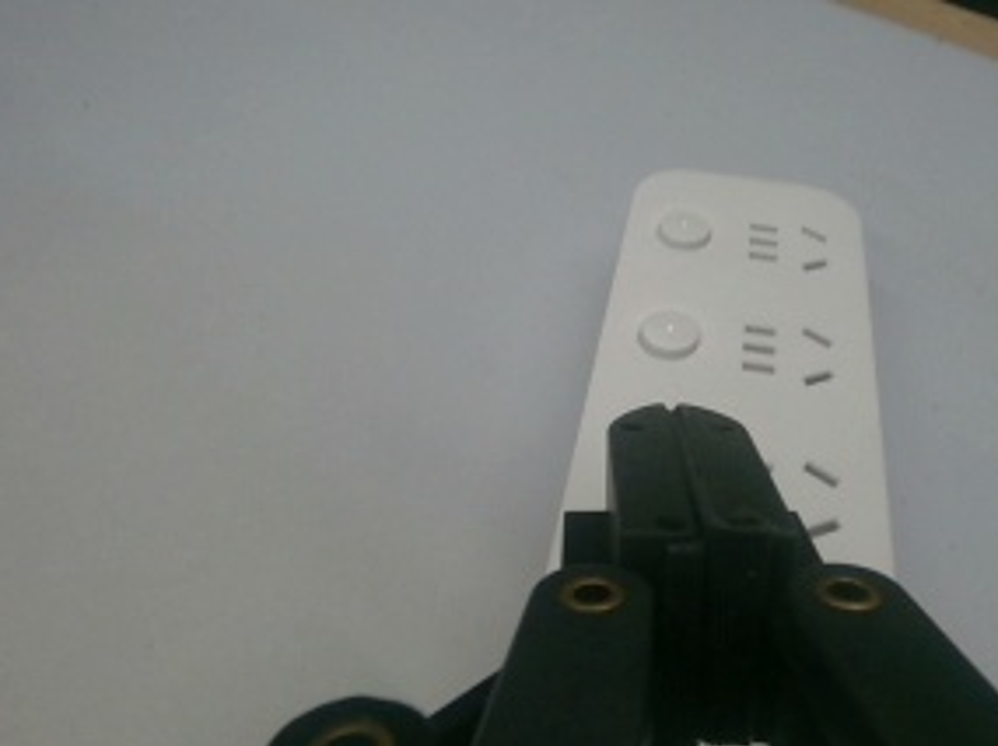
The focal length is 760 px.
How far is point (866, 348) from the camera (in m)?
0.19
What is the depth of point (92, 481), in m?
0.19
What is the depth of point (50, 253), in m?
0.25
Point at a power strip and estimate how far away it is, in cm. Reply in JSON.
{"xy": [733, 337], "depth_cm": 19.5}
